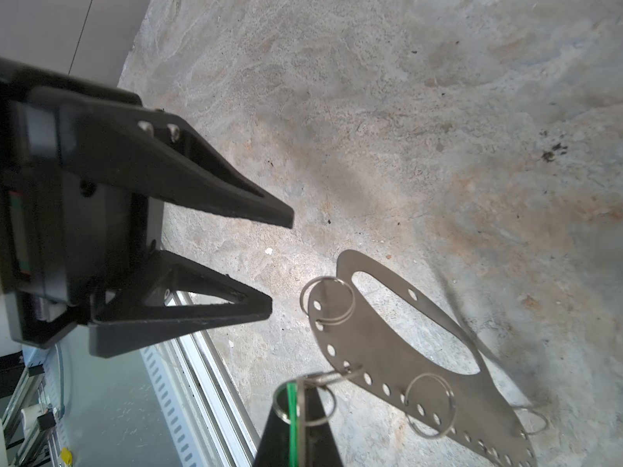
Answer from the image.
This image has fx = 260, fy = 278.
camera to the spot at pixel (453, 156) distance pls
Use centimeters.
19.8 centimeters
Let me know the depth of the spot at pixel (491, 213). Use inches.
7.3 inches
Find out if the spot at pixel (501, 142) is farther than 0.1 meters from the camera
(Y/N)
Y
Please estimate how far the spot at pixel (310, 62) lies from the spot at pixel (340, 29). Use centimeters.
3.4 centimeters
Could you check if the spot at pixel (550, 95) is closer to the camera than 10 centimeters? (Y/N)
N
